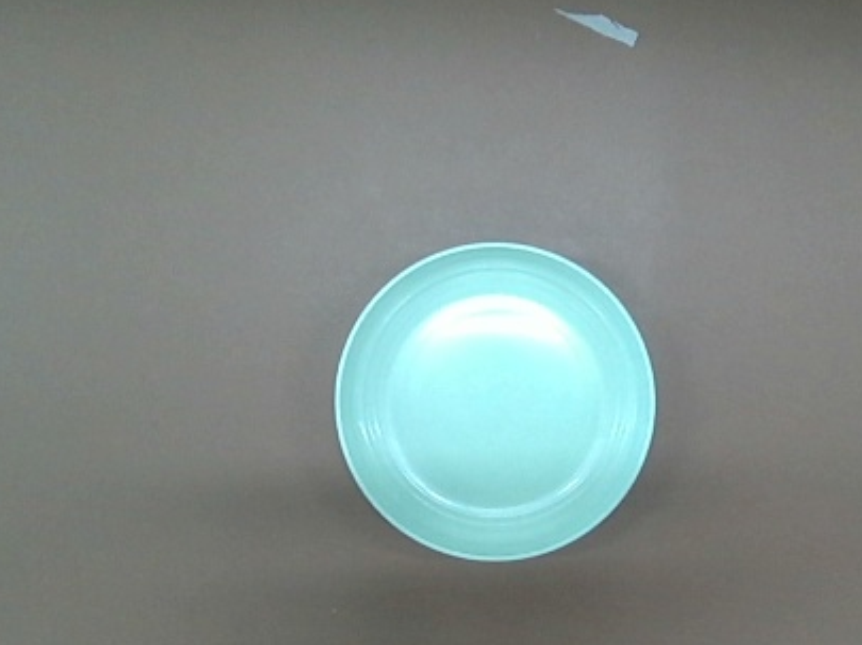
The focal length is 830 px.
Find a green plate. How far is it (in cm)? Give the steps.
Location: (494, 403)
Edges: (335, 402), (656, 402)
Apparent size = 656 − 335 = 321 px
Real size ≈ 19.9 cm
Distance from the camera = focal length × real size / apparent size = 830 × 19.9 / 321 = 51.5 cm
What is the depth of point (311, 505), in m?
0.533
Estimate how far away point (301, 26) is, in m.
0.514
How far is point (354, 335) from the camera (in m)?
0.504
